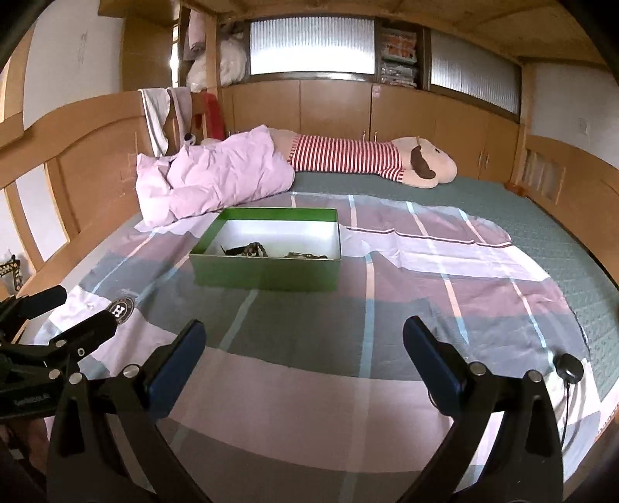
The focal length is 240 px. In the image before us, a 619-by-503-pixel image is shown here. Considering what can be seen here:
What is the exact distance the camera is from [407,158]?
0.95 meters

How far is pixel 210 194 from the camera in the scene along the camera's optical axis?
0.67 metres

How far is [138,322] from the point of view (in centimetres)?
32.9

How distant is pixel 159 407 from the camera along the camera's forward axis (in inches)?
2.22

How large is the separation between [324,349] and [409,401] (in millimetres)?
144

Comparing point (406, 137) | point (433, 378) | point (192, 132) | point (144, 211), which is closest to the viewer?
point (433, 378)

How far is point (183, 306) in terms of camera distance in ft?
1.26

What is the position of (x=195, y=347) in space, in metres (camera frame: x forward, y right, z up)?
(0.091, -0.049, -0.042)

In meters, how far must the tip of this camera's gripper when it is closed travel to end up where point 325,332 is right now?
0.24

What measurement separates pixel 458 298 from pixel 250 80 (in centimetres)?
143.3

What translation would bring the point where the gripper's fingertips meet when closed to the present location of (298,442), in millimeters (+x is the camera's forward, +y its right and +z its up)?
(80, -10, -182)

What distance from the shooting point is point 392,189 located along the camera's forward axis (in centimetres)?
89.2

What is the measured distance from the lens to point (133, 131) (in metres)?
0.58

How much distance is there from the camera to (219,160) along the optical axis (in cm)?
71.9

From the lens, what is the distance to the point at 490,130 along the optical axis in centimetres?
99.3

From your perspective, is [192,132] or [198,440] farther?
[192,132]

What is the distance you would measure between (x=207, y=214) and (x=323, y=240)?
37.3 cm

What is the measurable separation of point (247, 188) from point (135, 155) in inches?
17.21

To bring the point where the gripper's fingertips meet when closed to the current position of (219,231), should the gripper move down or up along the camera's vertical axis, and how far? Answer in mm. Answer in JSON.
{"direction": "up", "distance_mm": 84}

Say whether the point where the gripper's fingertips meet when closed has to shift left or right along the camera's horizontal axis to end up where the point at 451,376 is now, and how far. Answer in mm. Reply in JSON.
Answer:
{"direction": "right", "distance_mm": 50}

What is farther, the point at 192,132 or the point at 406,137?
the point at 406,137

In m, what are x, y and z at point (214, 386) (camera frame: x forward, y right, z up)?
(0.265, -0.123, -0.180)

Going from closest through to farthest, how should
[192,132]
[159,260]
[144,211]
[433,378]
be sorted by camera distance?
[433,378] → [159,260] → [144,211] → [192,132]

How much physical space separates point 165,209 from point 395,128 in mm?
1177

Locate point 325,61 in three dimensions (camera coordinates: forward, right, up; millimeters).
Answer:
(1010, 110, 1056)

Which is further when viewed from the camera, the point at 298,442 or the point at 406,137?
the point at 406,137

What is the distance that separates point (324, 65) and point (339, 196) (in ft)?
2.88
